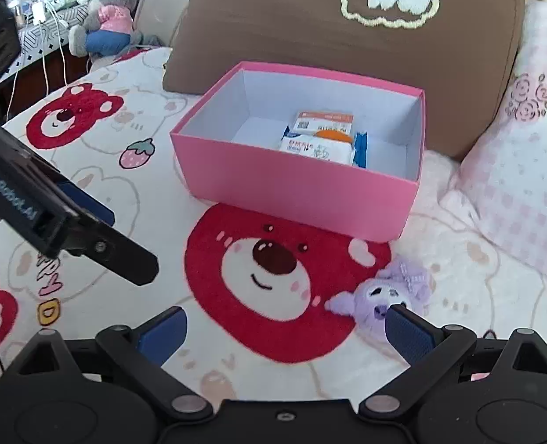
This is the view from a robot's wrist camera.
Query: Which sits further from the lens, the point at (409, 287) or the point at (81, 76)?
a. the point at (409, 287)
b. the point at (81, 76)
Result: b.
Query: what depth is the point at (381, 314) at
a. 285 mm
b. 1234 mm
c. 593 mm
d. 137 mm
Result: a.
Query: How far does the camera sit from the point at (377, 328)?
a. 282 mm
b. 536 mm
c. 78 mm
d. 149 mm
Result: a.
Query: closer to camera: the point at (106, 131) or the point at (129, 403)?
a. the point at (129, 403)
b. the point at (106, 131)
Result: a.
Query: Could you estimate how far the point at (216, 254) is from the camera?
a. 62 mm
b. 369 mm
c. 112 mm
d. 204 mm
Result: b.
